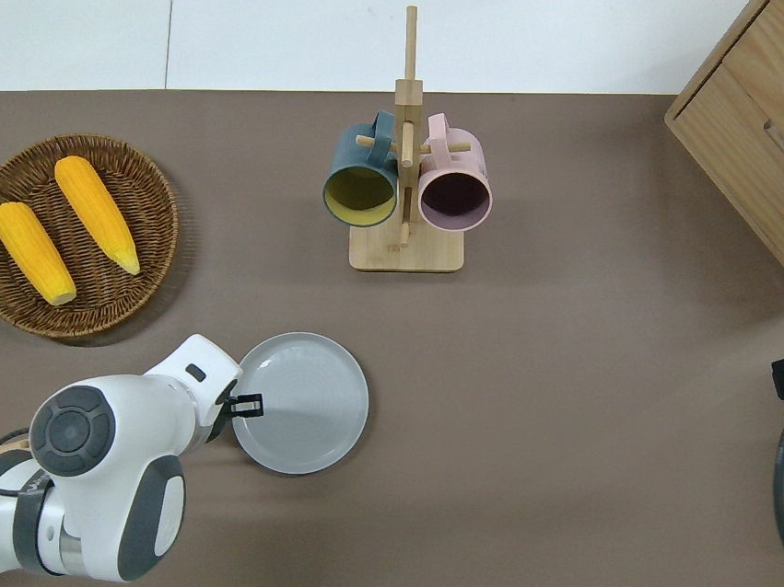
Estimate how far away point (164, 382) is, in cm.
61.1
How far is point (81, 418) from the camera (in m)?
0.498
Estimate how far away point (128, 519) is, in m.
0.526
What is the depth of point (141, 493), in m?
0.533
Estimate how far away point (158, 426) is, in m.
0.553
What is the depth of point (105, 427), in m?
0.497
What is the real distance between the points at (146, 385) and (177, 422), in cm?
5.0
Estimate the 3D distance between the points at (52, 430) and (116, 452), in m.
0.051
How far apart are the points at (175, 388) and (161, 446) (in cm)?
6.8
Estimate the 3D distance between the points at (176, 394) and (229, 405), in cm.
12.6
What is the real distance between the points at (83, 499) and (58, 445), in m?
0.048
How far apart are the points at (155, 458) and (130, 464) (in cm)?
3.1
